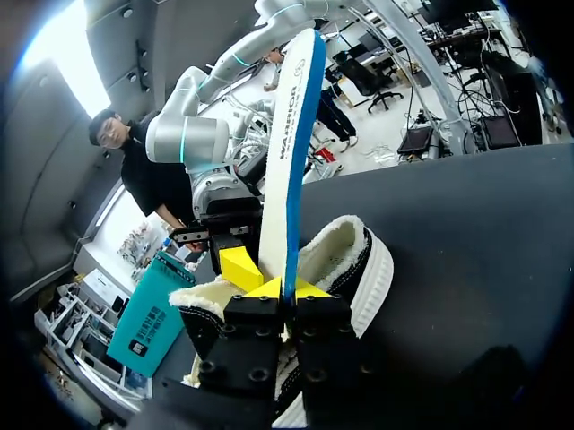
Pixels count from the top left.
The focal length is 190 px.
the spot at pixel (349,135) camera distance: 90.0 in
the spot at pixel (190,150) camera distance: 12.0 in
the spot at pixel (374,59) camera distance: 94.5 in
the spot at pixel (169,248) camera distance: 129.5 in
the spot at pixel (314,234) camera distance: 10.4 in
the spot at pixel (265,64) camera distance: 165.6 in
